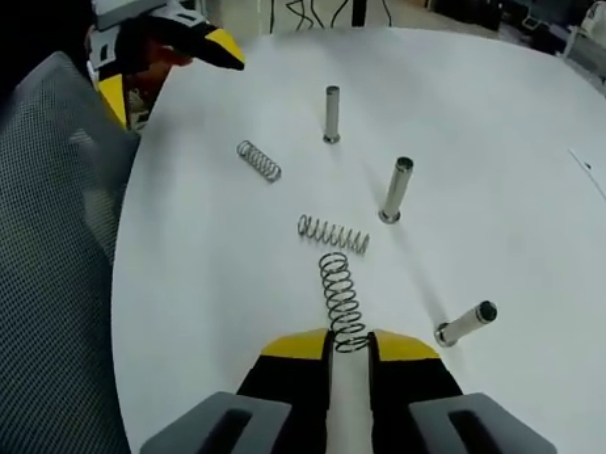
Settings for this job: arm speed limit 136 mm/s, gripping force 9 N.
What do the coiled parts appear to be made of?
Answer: Metal wire
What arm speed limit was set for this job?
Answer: The arm speed limit was set to 136 mm/s.
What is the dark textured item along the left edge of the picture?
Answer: A dark mesh surface, possibly a chair back
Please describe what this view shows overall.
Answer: A gripper with yellow-tipped jaws reaches over a white tabletop that holds three coil springs and three shiny metal pins standing upright or leaning. Another black and yellow gripper is visible at the upper left. A dark mesh surface is on the left, with cables and clutter in the background.
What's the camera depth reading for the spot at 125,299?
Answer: approx. 7.4 inches
